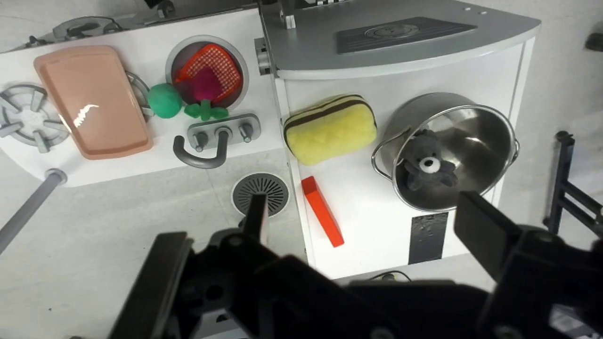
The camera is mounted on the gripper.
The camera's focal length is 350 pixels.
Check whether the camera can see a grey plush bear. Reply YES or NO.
YES
